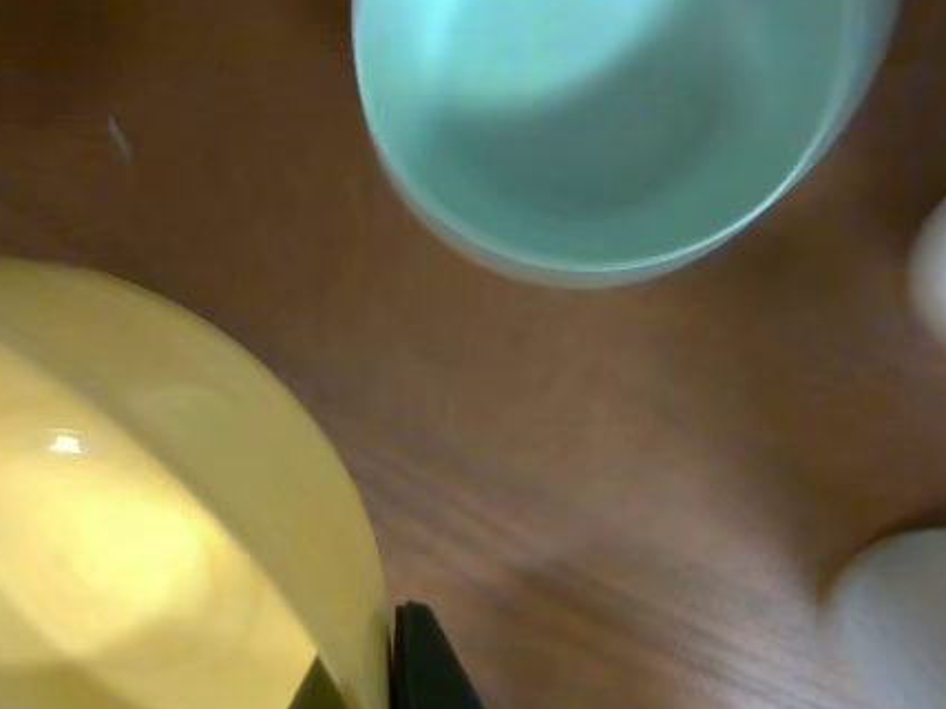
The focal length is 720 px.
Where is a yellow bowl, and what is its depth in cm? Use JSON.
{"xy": [29, 548], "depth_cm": 12.8}
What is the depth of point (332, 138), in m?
0.225
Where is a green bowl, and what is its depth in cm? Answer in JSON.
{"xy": [600, 120], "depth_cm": 20.7}
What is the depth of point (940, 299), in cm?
19.9
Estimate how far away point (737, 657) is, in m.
0.235
